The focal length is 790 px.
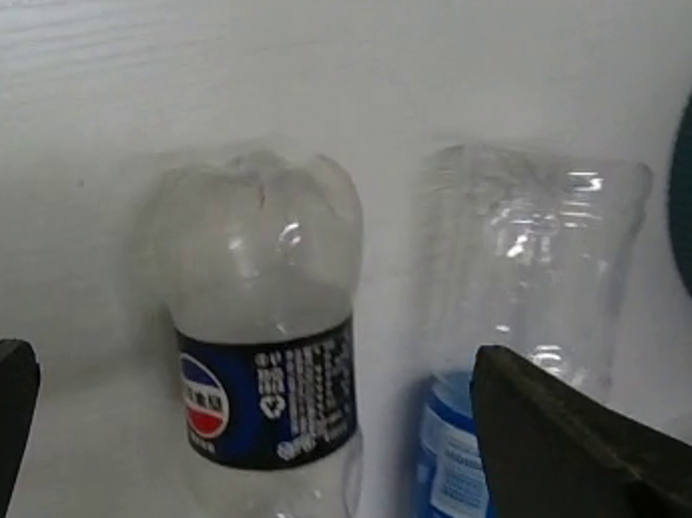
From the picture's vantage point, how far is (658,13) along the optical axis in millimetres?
339

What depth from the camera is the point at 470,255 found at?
0.317 meters

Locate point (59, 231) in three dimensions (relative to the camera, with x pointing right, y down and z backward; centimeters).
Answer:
(-9.0, -0.9, -24.0)

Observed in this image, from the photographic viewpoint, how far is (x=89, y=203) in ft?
0.797

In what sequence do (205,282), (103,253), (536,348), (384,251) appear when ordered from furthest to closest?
(536,348) → (384,251) → (103,253) → (205,282)

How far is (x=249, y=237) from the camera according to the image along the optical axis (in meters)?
0.223

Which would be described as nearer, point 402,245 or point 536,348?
point 402,245

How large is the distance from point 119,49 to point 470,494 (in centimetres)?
19.1

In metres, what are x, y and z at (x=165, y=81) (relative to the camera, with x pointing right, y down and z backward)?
(-0.058, -0.056, -0.247)

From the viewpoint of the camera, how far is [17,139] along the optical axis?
0.229m

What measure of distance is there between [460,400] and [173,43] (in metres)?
0.160

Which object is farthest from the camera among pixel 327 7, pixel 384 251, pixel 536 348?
pixel 536 348

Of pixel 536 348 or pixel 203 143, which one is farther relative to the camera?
pixel 536 348

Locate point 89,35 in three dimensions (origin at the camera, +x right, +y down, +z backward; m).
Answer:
(-0.078, -0.068, -0.234)

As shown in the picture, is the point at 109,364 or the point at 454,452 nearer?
the point at 109,364

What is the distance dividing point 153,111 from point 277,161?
4.6 centimetres

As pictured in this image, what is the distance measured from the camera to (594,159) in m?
0.338

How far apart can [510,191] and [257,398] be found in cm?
14.8

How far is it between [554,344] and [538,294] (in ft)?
0.083

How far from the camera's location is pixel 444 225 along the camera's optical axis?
1.013ft

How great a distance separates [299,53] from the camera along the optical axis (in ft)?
0.876

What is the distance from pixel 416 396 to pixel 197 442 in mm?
108

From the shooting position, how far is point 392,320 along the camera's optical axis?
1.003ft
